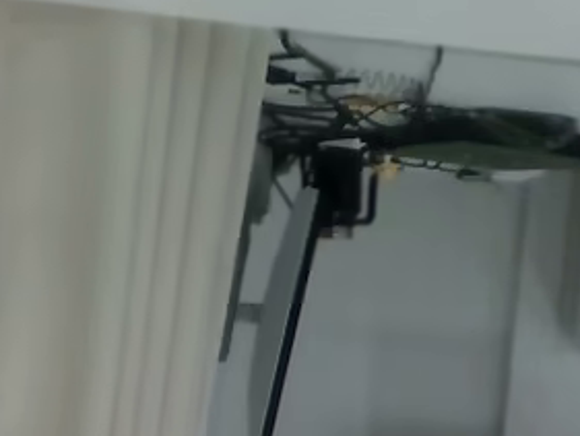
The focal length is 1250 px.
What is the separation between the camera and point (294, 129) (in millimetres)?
1663

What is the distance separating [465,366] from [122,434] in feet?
5.877

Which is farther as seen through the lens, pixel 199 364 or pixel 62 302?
pixel 199 364

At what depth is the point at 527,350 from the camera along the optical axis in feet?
7.828

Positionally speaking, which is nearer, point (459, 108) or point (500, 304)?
point (459, 108)

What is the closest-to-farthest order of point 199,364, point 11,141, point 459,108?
point 11,141, point 199,364, point 459,108

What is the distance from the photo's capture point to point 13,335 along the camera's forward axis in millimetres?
633

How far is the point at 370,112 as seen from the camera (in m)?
1.483

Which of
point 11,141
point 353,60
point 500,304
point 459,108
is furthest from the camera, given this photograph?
point 500,304

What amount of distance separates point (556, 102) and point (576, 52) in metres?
0.672

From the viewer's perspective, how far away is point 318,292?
2418 mm

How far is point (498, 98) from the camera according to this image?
4.276ft

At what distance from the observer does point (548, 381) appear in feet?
7.834

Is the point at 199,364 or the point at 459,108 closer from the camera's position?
the point at 199,364

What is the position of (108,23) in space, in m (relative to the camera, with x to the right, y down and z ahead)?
(-0.089, -0.096, 0.622)

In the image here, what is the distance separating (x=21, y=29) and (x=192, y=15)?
8.3 centimetres

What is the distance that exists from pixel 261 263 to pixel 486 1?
1410mm

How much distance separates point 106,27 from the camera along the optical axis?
2.039ft

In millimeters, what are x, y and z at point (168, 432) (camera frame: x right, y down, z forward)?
(-70, 123, 724)

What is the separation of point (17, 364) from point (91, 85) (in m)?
0.145

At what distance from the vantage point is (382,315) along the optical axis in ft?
7.922

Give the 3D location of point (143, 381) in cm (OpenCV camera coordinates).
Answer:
(-8.0, 8.9, 68.8)

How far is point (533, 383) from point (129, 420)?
180.8cm
